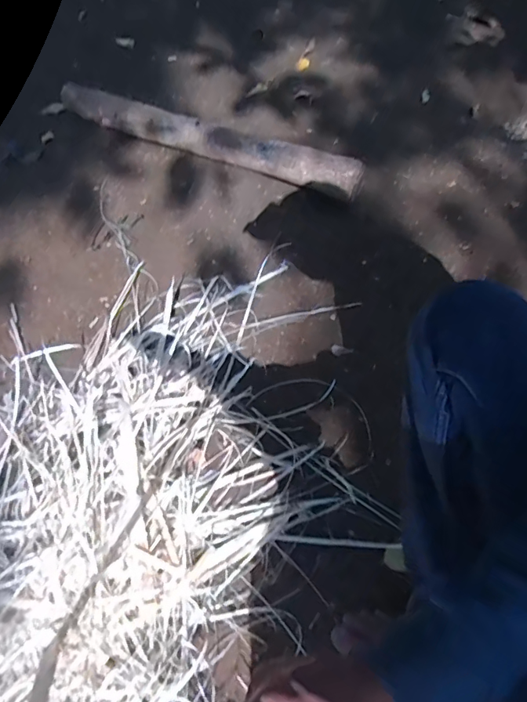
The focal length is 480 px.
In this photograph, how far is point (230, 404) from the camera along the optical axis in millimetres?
789

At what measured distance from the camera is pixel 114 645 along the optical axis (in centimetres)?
59.8

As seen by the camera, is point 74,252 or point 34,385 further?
point 74,252

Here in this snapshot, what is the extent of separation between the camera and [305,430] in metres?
0.786

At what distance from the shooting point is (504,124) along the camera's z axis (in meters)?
1.325

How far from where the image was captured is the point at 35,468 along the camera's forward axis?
73.8 cm

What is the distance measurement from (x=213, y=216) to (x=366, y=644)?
2.878ft

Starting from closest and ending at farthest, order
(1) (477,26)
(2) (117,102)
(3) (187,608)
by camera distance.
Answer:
(3) (187,608)
(2) (117,102)
(1) (477,26)

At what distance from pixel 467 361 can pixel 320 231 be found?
2.330 ft

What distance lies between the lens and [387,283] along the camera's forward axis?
98.8 cm

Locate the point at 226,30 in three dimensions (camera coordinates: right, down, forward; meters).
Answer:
(-0.140, -1.206, 1.810)

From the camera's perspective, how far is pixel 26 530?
0.685m

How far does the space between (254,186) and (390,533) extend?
0.865m

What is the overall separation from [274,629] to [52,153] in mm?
1321

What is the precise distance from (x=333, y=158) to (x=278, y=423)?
61.4 centimetres

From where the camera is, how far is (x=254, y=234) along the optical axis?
1069 mm

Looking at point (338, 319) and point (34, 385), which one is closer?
point (34, 385)

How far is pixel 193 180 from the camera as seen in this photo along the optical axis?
118.9 centimetres

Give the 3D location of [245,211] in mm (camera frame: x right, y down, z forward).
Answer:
(-44, -335, 1151)

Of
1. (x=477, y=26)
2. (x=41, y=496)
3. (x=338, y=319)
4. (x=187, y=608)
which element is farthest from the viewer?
(x=477, y=26)

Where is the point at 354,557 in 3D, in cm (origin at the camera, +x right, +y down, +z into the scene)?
(12.4, 28.2, 65.7)

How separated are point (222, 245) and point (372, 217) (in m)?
0.334

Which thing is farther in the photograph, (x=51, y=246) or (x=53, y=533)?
(x=51, y=246)
